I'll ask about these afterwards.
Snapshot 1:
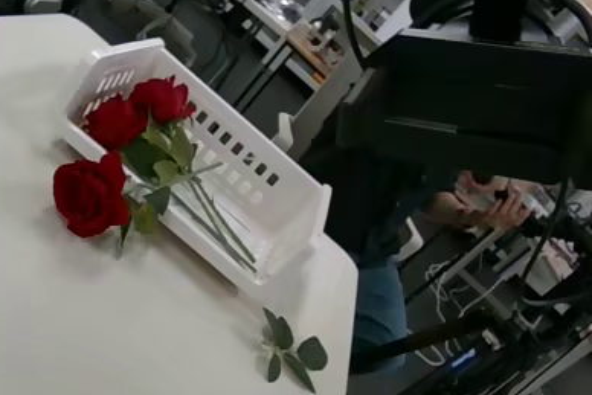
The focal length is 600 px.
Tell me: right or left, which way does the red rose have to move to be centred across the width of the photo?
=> Right.
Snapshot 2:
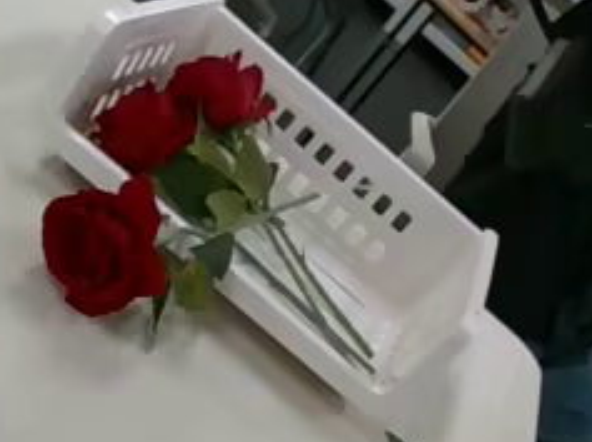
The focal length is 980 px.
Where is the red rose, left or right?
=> Left.
